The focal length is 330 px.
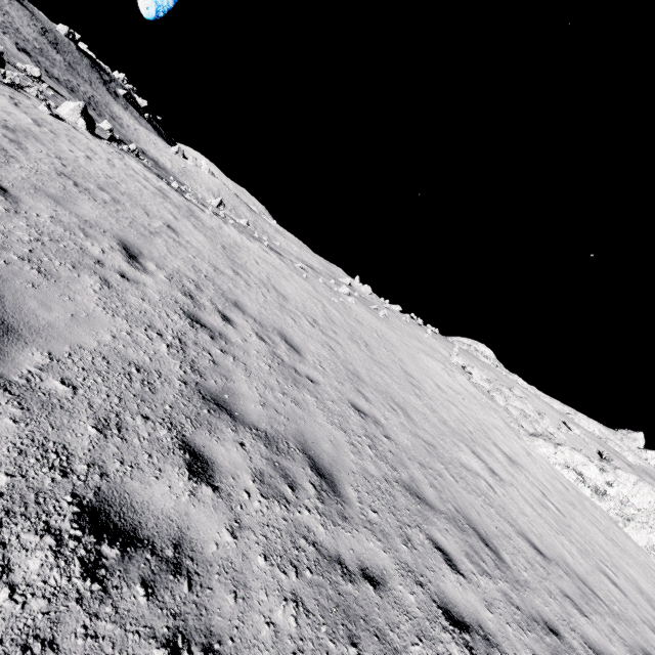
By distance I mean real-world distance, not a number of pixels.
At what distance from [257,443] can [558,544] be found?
381 inches

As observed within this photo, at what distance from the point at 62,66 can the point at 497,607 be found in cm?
10034

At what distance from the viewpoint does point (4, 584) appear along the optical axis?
69.4 inches

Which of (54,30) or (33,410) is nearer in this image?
(33,410)

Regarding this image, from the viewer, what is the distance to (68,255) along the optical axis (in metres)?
5.08

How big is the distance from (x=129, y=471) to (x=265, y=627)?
1.63 metres

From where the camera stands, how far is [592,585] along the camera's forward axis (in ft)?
26.7

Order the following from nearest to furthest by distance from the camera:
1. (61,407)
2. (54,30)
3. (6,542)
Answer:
(6,542), (61,407), (54,30)

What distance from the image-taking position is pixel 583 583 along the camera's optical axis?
7.91m

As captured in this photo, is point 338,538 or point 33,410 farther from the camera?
point 338,538

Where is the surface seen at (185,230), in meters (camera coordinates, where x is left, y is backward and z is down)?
(4.82, -11.14, -3.29)

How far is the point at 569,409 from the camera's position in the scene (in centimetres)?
3102

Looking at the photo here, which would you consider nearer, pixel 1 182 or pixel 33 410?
pixel 33 410

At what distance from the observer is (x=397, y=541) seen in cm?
451

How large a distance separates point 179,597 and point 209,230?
1315 cm

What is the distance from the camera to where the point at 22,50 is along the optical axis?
48.3 metres

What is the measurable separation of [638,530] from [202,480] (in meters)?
19.7

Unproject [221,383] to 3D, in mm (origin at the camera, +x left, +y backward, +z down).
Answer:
(1584, -4898, 834)

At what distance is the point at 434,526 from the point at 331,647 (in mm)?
3449

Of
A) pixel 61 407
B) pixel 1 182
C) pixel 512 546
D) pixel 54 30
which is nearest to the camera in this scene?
pixel 61 407

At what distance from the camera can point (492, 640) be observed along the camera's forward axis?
4.12m

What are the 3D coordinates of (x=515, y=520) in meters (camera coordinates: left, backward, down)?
(-4.82, -8.41, 4.96)

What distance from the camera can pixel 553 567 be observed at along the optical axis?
749cm
